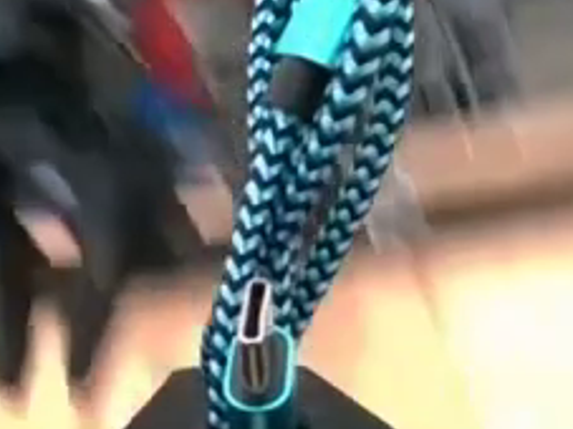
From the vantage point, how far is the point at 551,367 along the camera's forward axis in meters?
0.54

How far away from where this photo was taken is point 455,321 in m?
0.59

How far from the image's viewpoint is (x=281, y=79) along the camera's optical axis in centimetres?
8.8

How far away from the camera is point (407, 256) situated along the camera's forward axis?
0.68m

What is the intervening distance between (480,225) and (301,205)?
642 millimetres

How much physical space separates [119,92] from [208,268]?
16.46 inches

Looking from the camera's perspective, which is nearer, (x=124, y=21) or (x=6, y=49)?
(x=6, y=49)

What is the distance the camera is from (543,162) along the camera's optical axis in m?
0.76

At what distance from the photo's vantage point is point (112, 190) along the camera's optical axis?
0.865ft

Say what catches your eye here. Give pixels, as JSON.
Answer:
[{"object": "teal braided USB cable", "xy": [311, 102]}]

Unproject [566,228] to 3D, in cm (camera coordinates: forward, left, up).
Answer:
(68.6, -21.7, -1.2)

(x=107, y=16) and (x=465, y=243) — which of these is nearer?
(x=107, y=16)

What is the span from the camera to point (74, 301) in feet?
0.85

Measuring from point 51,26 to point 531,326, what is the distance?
0.42 meters

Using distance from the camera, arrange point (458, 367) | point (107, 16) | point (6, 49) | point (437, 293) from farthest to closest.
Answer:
point (437, 293) → point (458, 367) → point (107, 16) → point (6, 49)

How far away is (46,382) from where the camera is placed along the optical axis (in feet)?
1.97

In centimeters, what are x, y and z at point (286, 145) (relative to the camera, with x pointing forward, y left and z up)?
(8.6, 0.0, 0.7)

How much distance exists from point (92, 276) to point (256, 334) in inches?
7.32
